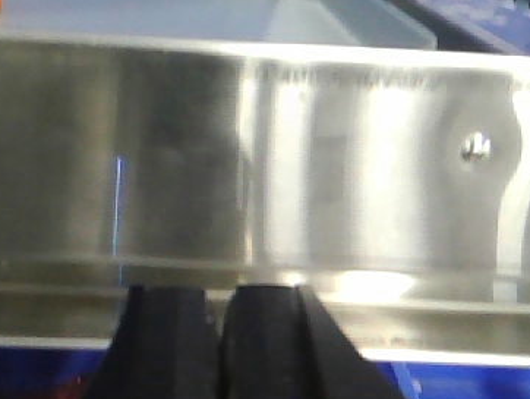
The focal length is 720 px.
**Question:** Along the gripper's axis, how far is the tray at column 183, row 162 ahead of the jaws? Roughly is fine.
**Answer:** Around 9 centimeters.

